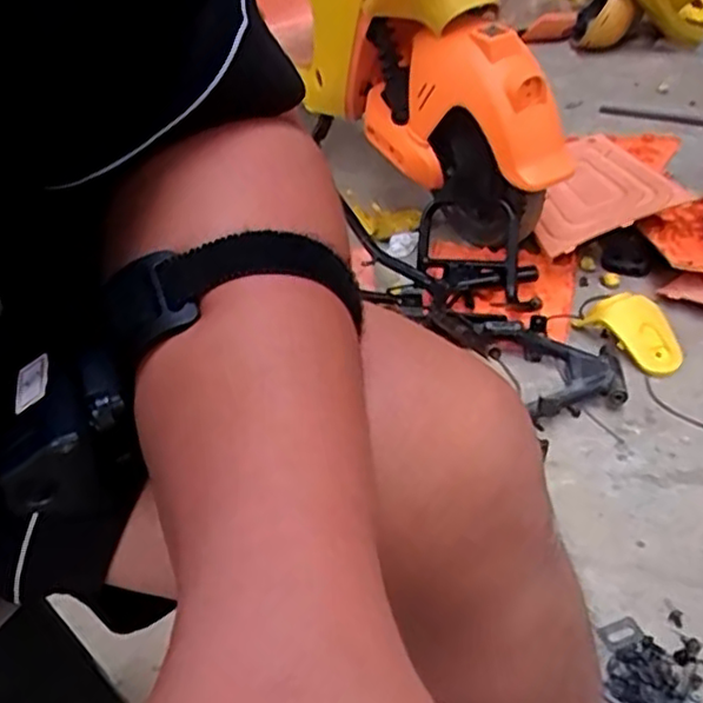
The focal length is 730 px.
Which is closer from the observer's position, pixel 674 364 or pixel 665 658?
pixel 665 658

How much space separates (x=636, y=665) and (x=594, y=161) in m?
0.885

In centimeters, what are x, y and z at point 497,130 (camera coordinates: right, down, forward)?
(21.5, -32.6, 106.9)

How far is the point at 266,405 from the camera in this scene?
0.193m

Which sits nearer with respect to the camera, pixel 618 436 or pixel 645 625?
pixel 645 625

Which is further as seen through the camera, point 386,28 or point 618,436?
point 386,28

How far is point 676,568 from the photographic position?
0.809 metres

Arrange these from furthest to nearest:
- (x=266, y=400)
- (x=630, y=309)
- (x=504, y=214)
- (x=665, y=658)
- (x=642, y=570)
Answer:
(x=504, y=214)
(x=630, y=309)
(x=642, y=570)
(x=665, y=658)
(x=266, y=400)

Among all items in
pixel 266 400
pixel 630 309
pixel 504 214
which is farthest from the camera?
pixel 504 214

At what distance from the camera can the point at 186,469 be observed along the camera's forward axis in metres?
0.186

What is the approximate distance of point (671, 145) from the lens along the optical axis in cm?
132.5

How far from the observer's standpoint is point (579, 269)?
125.8cm

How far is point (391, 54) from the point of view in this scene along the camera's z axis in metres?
1.213

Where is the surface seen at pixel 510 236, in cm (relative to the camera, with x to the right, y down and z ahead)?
(26.1, -19.0, 119.4)

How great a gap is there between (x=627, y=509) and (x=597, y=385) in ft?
0.643

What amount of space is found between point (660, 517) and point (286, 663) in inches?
33.08

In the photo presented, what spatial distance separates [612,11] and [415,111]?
90.4 centimetres

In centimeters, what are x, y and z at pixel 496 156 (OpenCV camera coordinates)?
(22.1, -29.9, 110.9)

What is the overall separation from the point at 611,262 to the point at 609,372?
350mm

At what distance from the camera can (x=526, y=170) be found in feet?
3.504

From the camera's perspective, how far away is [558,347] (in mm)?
1062

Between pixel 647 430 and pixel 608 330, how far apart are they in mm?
183

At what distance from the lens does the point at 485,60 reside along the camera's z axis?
3.495 feet
